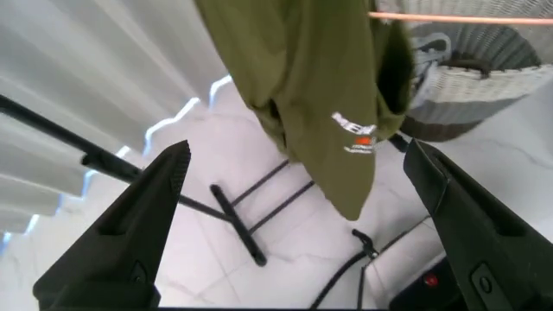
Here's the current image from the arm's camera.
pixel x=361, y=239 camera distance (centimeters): 100
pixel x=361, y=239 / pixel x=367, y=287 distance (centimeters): 25
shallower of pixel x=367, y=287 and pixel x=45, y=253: pixel x=367, y=287
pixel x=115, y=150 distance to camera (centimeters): 142
